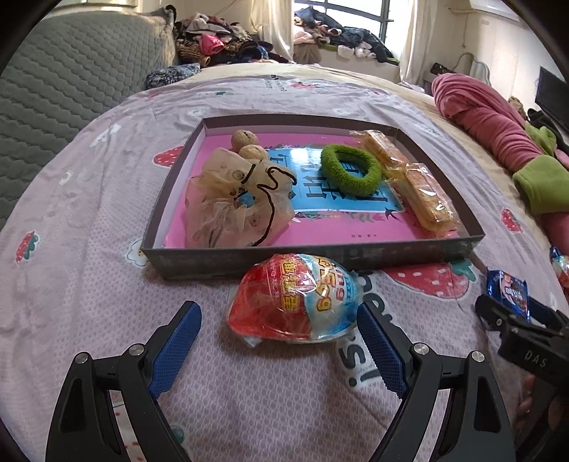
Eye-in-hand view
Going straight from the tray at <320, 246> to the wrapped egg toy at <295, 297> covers 45 millimetres.
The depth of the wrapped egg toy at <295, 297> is 99 millimetres.
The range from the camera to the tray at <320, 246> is 133 millimetres.
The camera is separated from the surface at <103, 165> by 235 millimetres.
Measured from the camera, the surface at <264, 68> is 876 millimetres away.
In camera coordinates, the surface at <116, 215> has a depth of 177 millimetres.
